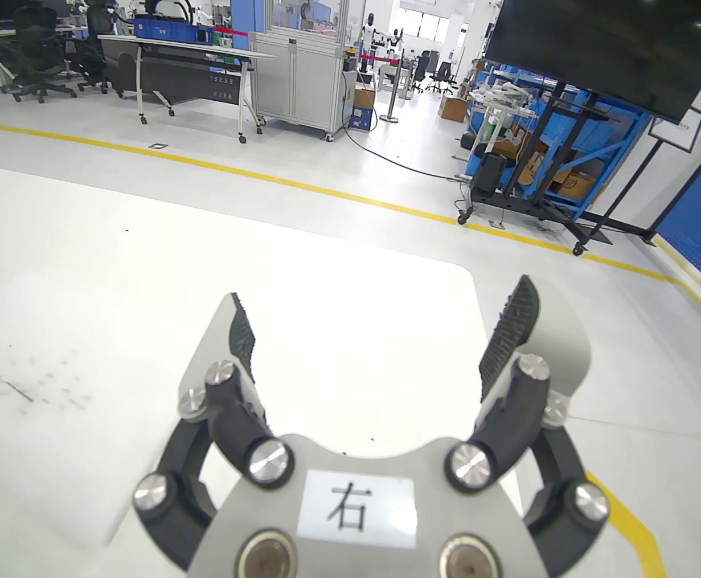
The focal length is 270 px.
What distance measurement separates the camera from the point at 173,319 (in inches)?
13.38

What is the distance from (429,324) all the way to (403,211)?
1754mm

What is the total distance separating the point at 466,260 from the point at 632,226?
73.61 inches

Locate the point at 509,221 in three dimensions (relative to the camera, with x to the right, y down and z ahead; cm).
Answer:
(127.0, -53.7, 207.9)

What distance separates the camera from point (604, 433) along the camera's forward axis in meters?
0.960

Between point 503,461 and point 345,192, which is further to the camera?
point 345,192

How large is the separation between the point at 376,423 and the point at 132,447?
0.744 feet

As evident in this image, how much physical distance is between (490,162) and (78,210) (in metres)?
2.426

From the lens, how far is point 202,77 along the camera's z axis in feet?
7.763

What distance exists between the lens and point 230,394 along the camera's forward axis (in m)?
0.074

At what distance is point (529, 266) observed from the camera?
5.486 ft

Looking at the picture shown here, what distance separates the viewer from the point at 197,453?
0.240ft

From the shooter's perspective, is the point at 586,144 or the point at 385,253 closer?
the point at 385,253

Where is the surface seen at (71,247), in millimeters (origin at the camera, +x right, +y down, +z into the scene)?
(-429, -62, 405)

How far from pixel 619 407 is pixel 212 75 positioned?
3627 mm

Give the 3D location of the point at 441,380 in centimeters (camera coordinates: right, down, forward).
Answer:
(11.0, 10.6, 32.1)

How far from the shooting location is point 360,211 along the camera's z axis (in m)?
1.937

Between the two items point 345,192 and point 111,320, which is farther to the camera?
point 345,192

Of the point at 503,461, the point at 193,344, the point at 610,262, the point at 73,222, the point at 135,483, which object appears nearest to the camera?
the point at 503,461

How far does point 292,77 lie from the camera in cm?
252.1

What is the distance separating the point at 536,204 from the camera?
2.051 metres

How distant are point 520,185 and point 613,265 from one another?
947 millimetres

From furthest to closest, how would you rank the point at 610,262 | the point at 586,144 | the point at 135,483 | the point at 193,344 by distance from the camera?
the point at 586,144, the point at 610,262, the point at 193,344, the point at 135,483
